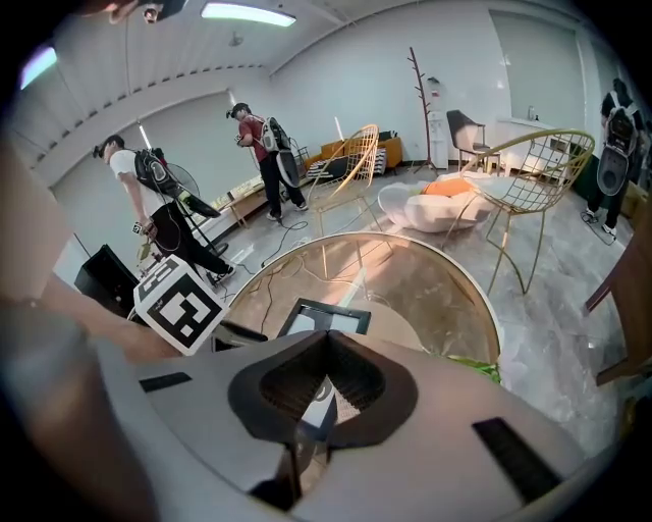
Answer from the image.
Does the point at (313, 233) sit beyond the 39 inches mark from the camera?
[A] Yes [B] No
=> A
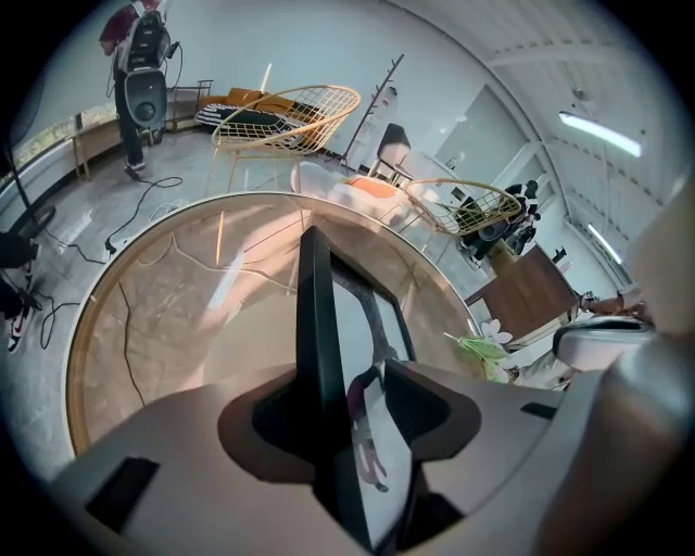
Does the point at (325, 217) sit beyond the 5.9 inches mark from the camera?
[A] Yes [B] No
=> A
